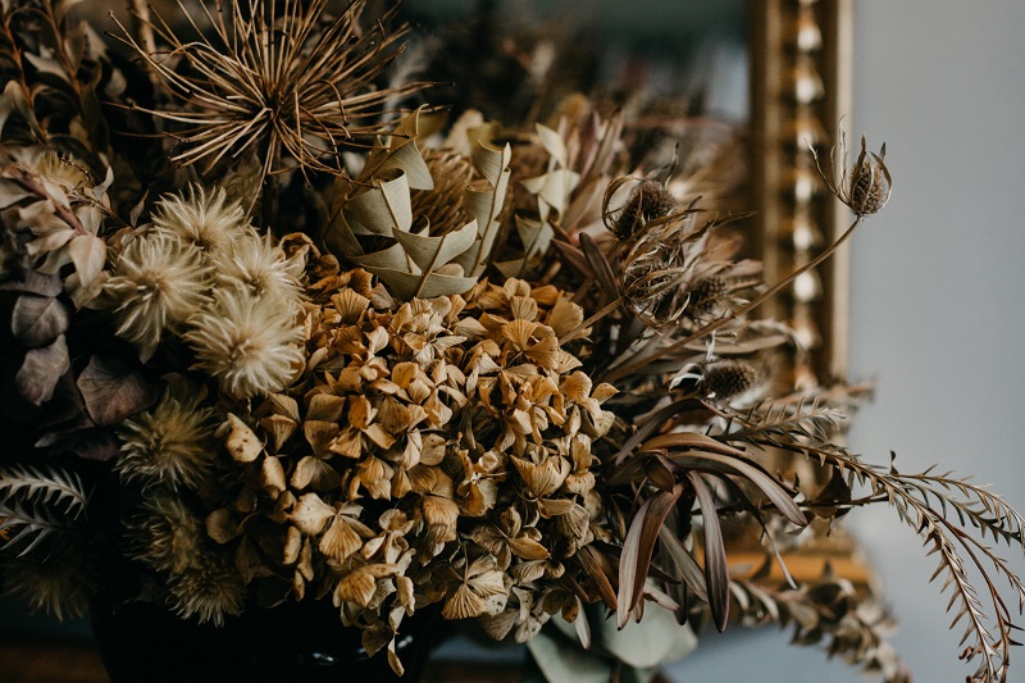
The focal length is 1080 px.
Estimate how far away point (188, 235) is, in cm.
49.2
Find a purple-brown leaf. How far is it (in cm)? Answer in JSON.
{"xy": [713, 554], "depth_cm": 48.7}
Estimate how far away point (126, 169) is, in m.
0.558
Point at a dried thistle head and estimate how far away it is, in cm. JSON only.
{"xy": [661, 271], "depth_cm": 48.5}
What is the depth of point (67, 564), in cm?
52.1
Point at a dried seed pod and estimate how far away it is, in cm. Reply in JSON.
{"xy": [860, 180], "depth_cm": 48.5}
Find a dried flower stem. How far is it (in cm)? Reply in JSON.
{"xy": [733, 313], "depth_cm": 51.4}
